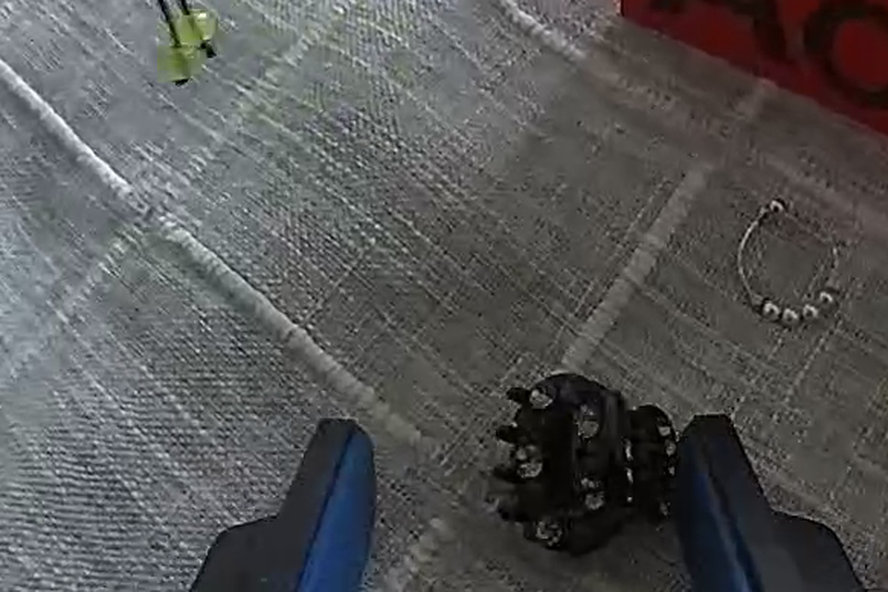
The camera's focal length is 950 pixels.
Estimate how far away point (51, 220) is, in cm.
15.2
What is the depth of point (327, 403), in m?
0.133
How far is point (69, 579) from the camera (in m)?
0.119
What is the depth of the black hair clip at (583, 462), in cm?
12.9
